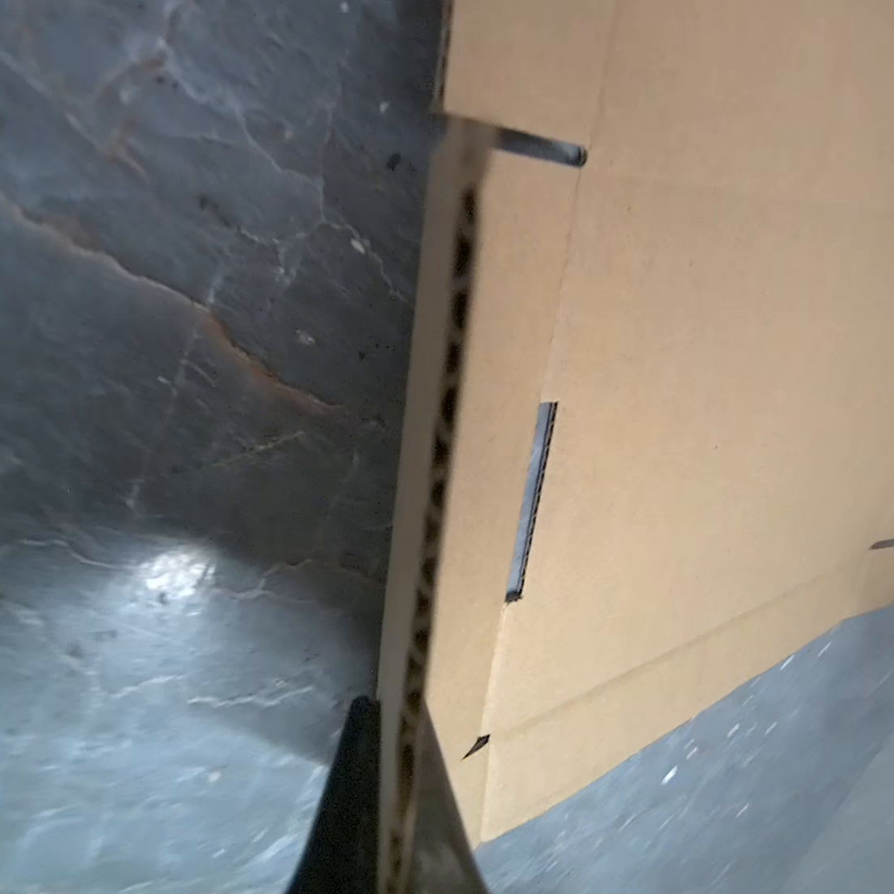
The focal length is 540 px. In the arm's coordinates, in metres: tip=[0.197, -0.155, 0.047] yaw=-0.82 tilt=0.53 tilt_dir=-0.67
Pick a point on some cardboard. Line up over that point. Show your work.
Cardboard: pixel (830, 366)
Where the gripper would land: (307, 604)
Error right in the image ≈ 0.184 m
Error up in the image ≈ 0.030 m
Image right, in the arm's axes = (cos(yaw), sin(yaw)) = (cos(-0.82), sin(-0.82)) = (0.682, -0.731)
Image up, in the arm's axes = (-sin(yaw), cos(yaw)) = (0.731, 0.682)
Move = error right * image right + error up * image up = 0.184 * (0.682, -0.731) + 0.030 * (0.731, 0.682) = (0.147, -0.114) m
Goal = tip + move = (0.197, -0.155) + (0.147, -0.114) = (0.344, -0.269) m
Distance to move = sqrt(0.147^2 + (-0.114)^2) = 0.186 m
Lined up before the move (within 0.02 m)? 0.186 >= 0.02, so no
